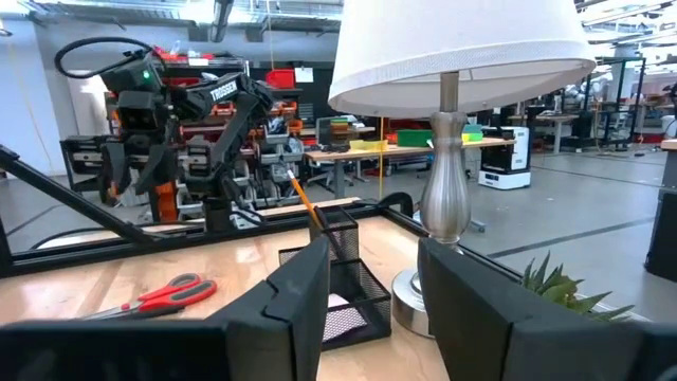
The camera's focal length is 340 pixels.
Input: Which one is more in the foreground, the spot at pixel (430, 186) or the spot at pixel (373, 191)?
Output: spot at pixel (430, 186)
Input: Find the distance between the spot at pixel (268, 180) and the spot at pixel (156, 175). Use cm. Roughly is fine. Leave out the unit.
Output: 194
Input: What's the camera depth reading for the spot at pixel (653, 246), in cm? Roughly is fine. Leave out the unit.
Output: 209
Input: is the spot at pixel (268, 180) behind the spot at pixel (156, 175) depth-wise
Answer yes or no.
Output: Yes.
